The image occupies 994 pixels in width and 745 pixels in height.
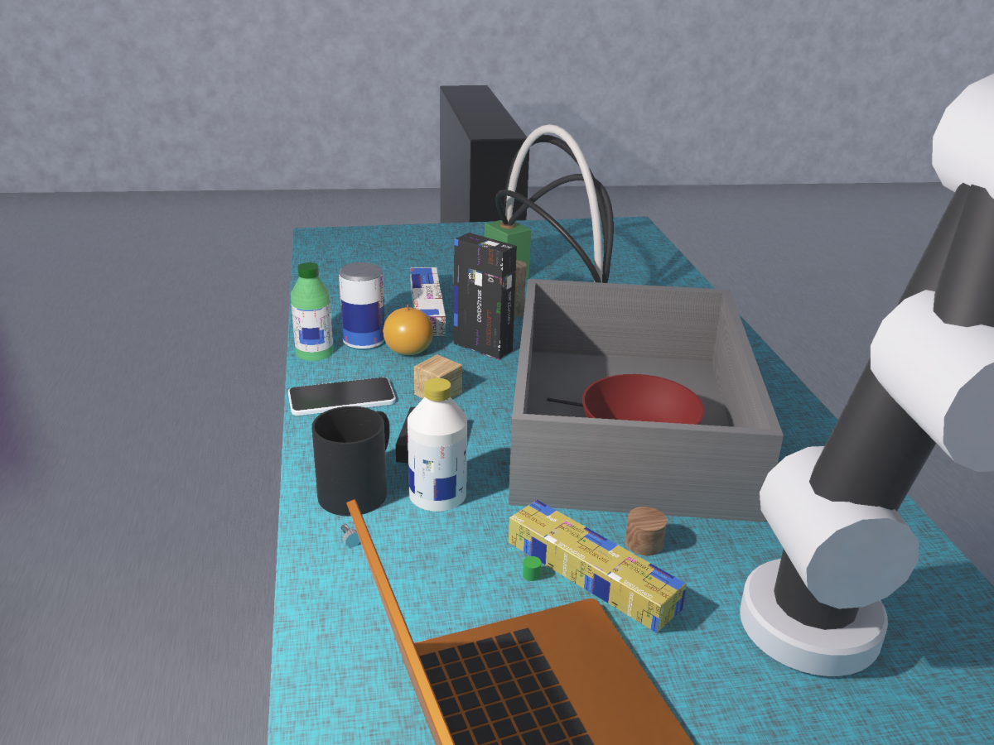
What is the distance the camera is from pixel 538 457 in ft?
3.459

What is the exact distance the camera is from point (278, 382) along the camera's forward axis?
2.836 meters

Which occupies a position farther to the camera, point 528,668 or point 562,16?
point 562,16

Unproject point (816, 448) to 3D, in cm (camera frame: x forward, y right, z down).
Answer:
(88.6, 30.7, 7.3)

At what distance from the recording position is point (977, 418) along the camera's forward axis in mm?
668

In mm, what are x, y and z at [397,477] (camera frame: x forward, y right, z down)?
(1133, -123, 129)

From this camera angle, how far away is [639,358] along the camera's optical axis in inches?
55.78

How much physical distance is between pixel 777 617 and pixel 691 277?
3.038 feet

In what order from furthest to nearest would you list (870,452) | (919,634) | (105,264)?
(105,264)
(919,634)
(870,452)

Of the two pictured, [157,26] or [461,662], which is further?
[157,26]

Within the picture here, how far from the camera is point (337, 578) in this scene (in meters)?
0.971

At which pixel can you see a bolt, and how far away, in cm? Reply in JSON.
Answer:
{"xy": [349, 536], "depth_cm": 100.6}

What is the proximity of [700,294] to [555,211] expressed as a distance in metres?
3.011

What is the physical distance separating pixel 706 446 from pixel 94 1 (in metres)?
3.925

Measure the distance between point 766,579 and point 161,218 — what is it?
12.176ft

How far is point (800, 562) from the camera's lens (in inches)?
32.43

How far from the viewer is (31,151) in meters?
4.244

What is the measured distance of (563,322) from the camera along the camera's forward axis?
55.06 inches

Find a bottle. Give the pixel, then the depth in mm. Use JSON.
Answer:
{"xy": [311, 314], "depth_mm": 1352}
